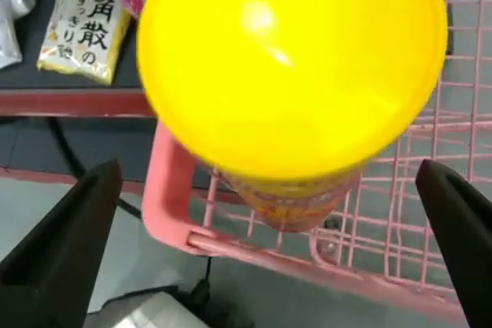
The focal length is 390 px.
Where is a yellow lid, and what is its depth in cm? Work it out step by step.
Position in the image: (293, 56)
Edges: (141, 78), (437, 78)
Apparent size = 437 - 141 = 296 px
Physical size ≈ 6.6 cm
Distance = focal length * physical size / apparent size = 390 * 6.6 / 296 = 8.7 cm
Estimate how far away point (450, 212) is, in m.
0.10
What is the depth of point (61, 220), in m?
0.09
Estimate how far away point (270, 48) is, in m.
0.08
